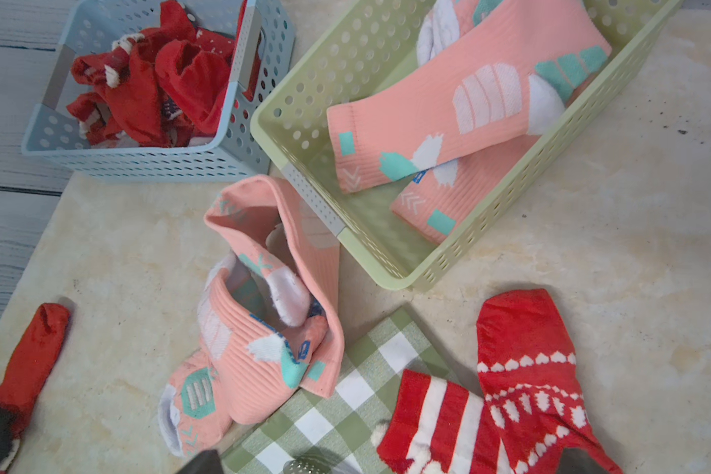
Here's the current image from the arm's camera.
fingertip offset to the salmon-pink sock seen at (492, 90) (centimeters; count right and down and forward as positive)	+7.6, -8.0, +23.4
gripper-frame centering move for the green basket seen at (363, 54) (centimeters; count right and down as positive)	-3.1, -10.7
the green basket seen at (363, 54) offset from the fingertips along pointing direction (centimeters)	31.0
